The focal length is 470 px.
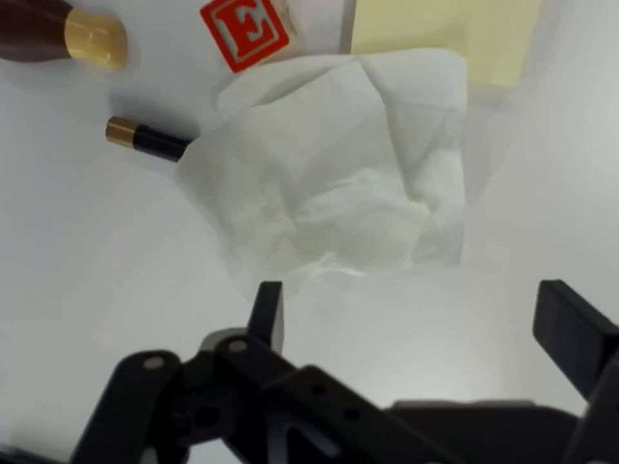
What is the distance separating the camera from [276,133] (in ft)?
0.767

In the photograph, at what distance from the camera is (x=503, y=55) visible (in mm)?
210

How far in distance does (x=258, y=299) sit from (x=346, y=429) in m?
0.066

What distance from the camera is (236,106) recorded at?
0.780 ft

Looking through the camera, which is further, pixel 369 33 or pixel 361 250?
pixel 361 250

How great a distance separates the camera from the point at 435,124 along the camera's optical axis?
23.4 cm

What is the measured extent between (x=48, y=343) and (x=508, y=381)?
12.80 inches

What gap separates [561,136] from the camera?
0.227 metres

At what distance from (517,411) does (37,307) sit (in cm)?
33.9

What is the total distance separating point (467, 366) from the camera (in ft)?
0.985

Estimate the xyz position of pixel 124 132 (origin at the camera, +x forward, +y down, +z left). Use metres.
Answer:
(0.251, -0.052, 0.097)

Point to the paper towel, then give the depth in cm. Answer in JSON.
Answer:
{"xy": [347, 167], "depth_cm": 24.1}

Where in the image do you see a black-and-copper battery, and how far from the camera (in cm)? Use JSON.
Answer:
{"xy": [147, 139], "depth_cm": 25.2}

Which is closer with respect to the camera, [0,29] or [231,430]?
[231,430]

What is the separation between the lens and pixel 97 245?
30.4 cm

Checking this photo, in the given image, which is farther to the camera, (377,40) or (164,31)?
(164,31)

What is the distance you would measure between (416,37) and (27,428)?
0.428m

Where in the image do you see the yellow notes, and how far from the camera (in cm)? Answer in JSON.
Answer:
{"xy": [445, 38], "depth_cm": 21.2}

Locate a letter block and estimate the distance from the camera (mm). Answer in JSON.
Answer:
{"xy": [246, 29], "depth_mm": 202}

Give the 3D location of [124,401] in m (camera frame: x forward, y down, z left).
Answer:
(0.095, 0.034, 0.037)

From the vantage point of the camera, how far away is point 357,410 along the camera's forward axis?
8.5 cm
